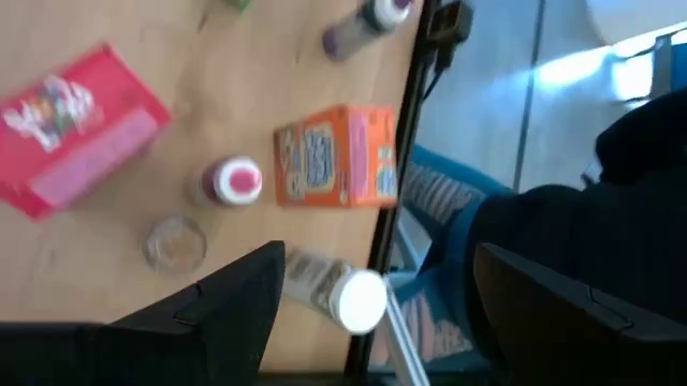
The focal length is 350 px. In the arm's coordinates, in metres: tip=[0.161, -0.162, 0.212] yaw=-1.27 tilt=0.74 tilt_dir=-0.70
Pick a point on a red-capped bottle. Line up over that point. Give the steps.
Red-capped bottle: at (230, 183)
Where the gripper would land: (195, 225)
Offset right in the picture ~ -0.003 m
Offset up in the picture ~ 0.029 m
Picture right, in the arm's axes = (cos(yaw), sin(yaw)) = (cos(-1.27), sin(-1.27)) = (0.296, -0.955)
Picture up, in the arm's axes = (-sin(yaw), cos(yaw)) = (0.955, 0.296)
Move = offset right * picture right + offset up * picture up = -0.003 * (0.296, -0.955) + 0.029 * (0.955, 0.296) = (0.027, 0.011) m
Target = tip + move = (0.161, -0.162) + (0.027, 0.011) = (0.188, -0.151) m
Distance to move = sqrt(0.027**2 + 0.011**2) = 0.029 m
Lined up to begin with (within 0.02 m)? 0.029 >= 0.02, so no
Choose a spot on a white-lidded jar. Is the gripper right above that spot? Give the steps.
White-lidded jar: at (338, 292)
Where the gripper would land: (195, 225)
Offset right in the picture ~ 0.073 m
Offset up in the picture ~ -0.046 m
Picture right, in the arm's axes = (cos(yaw), sin(yaw)) = (cos(-1.27), sin(-1.27)) = (0.296, -0.955)
Picture up, in the arm's axes = (-sin(yaw), cos(yaw)) = (0.955, 0.296)
Move = offset right * picture right + offset up * picture up = 0.073 * (0.296, -0.955) + (-0.046) * (0.955, 0.296) = (-0.022, -0.083) m
Target = tip + move = (0.161, -0.162) + (-0.022, -0.083) = (0.139, -0.245) m
Distance to move = sqrt((-0.022)**2 + (-0.083)**2) = 0.086 m
Lined up (within 0.02 m)? 0.086 >= 0.02, so no
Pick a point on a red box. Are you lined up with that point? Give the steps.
Red box: at (75, 128)
Where the gripper would land: (195, 225)
Offset right in the picture ~ -0.078 m
Offset up in the picture ~ 0.049 m
Picture right, in the arm's axes = (cos(yaw), sin(yaw)) = (cos(-1.27), sin(-1.27)) = (0.296, -0.955)
Picture up, in the arm's axes = (-sin(yaw), cos(yaw)) = (0.955, 0.296)
Move = offset right * picture right + offset up * picture up = -0.078 * (0.296, -0.955) + 0.049 * (0.955, 0.296) = (0.024, 0.089) m
Target = tip + move = (0.161, -0.162) + (0.024, 0.089) = (0.185, -0.073) m
Distance to move = sqrt(0.024**2 + 0.089**2) = 0.092 m
Lined up (within 0.02 m)? 0.092 >= 0.02, so no
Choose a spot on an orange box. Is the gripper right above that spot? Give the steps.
Orange box: at (338, 156)
Where the gripper would land: (195, 225)
Offset right in the picture ~ 0.066 m
Offset up in the picture ~ 0.051 m
Picture right, in the arm's axes = (cos(yaw), sin(yaw)) = (cos(-1.27), sin(-1.27)) = (0.296, -0.955)
Picture up, in the arm's axes = (-sin(yaw), cos(yaw)) = (0.955, 0.296)
Move = offset right * picture right + offset up * picture up = 0.066 * (0.296, -0.955) + 0.051 * (0.955, 0.296) = (0.068, -0.048) m
Target = tip + move = (0.161, -0.162) + (0.068, -0.048) = (0.229, -0.210) m
Distance to move = sqrt(0.068**2 + (-0.048)**2) = 0.083 m
Lined up (within 0.02 m)? 0.083 >= 0.02, so no
